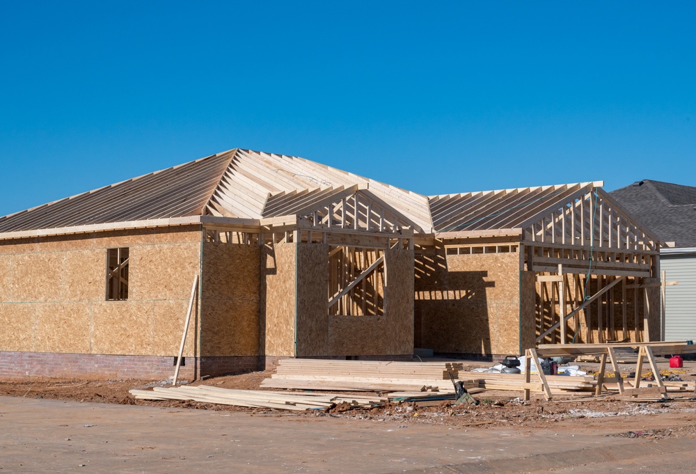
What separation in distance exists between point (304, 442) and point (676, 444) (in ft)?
13.6

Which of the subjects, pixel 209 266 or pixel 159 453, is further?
pixel 209 266

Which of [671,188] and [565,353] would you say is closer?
[565,353]

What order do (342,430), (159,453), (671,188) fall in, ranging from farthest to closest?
(671,188)
(342,430)
(159,453)

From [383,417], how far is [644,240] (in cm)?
1500

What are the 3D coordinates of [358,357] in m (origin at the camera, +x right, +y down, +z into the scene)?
(0.23, 2.60, 19.52)

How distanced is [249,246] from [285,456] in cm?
1042

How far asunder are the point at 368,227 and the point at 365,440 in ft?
32.3

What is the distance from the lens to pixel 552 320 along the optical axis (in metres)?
23.8

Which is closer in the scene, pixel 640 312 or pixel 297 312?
pixel 297 312

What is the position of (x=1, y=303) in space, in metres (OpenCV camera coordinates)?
(-8.56, 1.65, 22.28)

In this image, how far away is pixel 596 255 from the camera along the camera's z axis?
23953mm

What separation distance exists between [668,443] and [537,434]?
1.50 metres

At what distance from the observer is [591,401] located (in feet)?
45.3

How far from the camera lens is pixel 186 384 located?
1812 cm

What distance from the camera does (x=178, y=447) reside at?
998 cm

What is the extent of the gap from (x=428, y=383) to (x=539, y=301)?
9.69 metres

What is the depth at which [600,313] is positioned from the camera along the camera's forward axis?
24.7m

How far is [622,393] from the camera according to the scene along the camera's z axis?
14117mm

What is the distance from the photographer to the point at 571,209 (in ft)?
76.5

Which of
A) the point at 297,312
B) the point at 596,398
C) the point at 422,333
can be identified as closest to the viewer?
the point at 596,398

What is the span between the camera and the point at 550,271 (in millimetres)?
22359

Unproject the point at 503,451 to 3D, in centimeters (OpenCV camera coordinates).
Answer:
(161, 222, 934)
